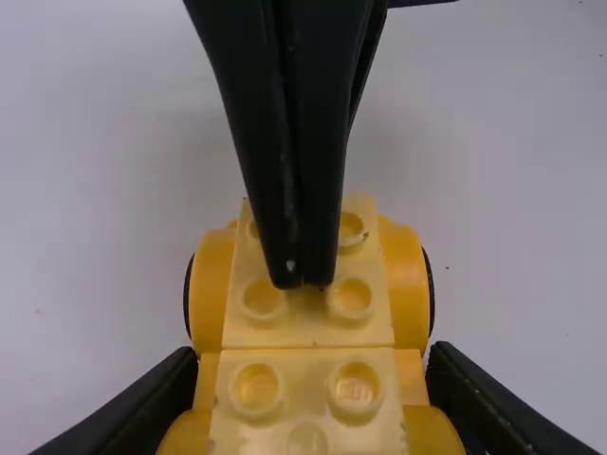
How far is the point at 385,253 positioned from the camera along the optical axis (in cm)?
8.4

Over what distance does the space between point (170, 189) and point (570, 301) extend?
14.4cm

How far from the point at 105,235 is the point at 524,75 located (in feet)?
0.679

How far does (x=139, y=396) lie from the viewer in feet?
0.218

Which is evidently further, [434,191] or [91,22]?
[91,22]

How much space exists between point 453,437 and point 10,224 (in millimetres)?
160

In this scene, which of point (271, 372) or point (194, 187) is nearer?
point (271, 372)

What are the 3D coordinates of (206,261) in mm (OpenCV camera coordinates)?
(-24, 7, 85)

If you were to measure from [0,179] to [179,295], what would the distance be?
102 millimetres

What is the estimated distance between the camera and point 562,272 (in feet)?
0.390

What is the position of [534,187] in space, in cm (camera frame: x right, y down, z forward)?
(8.6, -1.7, 14.1)

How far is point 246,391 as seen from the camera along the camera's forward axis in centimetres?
6.1

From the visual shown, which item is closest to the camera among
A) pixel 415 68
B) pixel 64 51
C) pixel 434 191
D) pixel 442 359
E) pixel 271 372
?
pixel 271 372

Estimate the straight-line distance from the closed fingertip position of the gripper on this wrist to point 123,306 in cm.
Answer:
6.4

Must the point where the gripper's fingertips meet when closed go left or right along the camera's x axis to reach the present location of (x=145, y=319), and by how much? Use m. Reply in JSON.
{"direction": "left", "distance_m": 0.051}

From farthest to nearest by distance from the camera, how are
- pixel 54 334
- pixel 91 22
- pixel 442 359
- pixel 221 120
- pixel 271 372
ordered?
pixel 91 22 > pixel 221 120 > pixel 54 334 > pixel 442 359 > pixel 271 372

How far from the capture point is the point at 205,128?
167mm

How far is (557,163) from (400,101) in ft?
0.235

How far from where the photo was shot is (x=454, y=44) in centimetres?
20.6

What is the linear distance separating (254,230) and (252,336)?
0.023m

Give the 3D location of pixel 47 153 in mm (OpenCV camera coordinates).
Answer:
(-115, -34, 160)

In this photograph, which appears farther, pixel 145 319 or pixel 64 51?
pixel 64 51

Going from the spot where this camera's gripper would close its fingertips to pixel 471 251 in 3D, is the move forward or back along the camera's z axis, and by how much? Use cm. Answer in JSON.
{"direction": "forward", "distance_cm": 3.0}

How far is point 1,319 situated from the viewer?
11.4cm

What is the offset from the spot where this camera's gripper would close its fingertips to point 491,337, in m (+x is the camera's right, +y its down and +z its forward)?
(0.052, -0.003, 0.012)

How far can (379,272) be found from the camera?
73mm

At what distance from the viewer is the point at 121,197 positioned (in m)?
0.143
